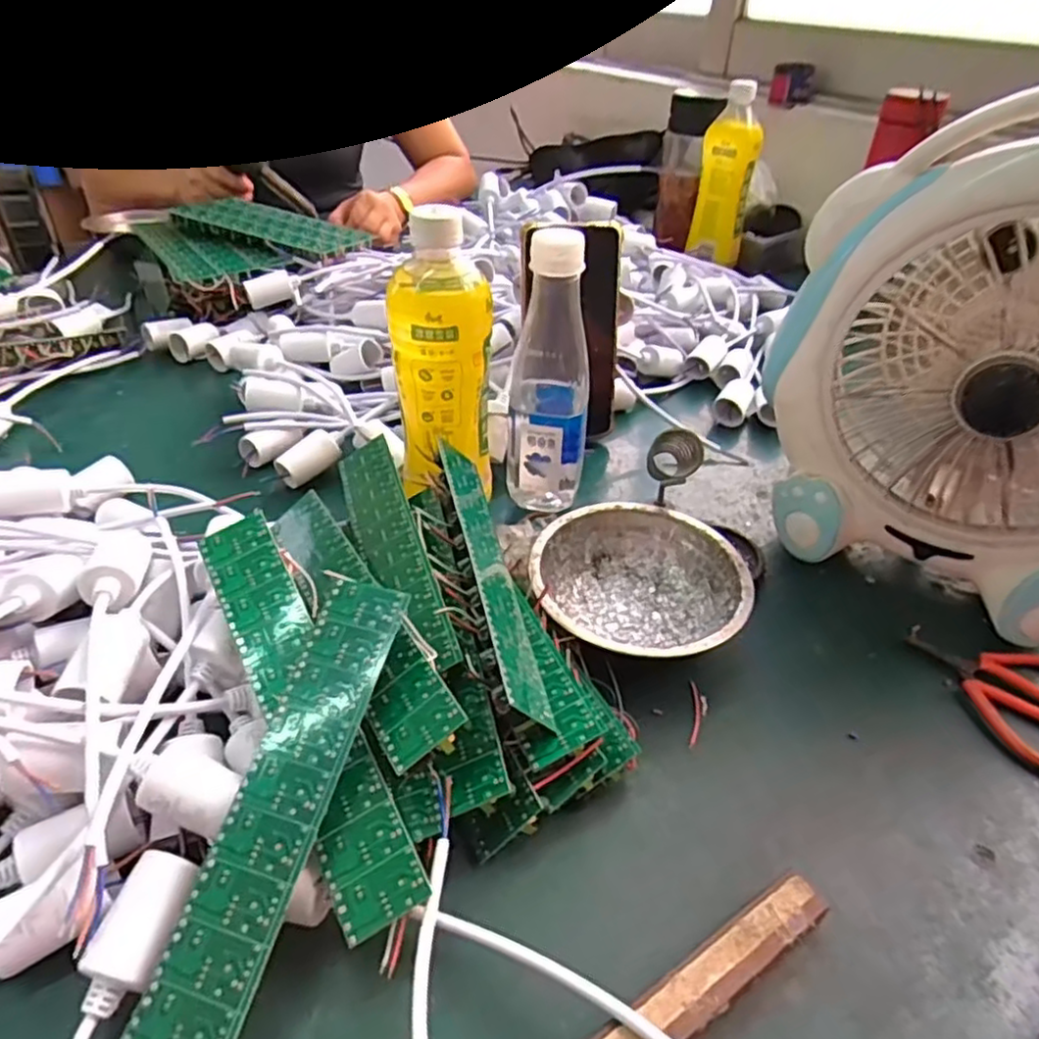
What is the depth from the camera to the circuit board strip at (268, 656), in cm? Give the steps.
Opposite edges: (240, 519), (391, 922)
Real span across the line of sight ≈ 19.5 cm
Apparent span = √((391 − 240)² + (922 − 519)²) = 430 px
Focal length ≈ 690 px
Depth = focal length × real span / apparent span = 690 × 19.5 / 430 = 31.3 cm
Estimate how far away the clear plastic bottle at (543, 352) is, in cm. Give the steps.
Opposite edges: (554, 226), (545, 514)
Real span across the line of sight ≈ 19.8 cm
Apparent span = √((554 − 545)² + (514 − 226)²) = 288 px
Depth = focal length × real span / apparent span = 690 × 19.8 / 288 = 47.4 cm
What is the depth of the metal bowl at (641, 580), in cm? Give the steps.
Opposite edges: (529, 580), (754, 580)
Real span across the line of sight ≈ 13.7 cm
Apparent span = 754 − 529 = 225 px
Depth = focal length × real span / apparent span = 690 × 13.7 / 225 = 42.0 cm
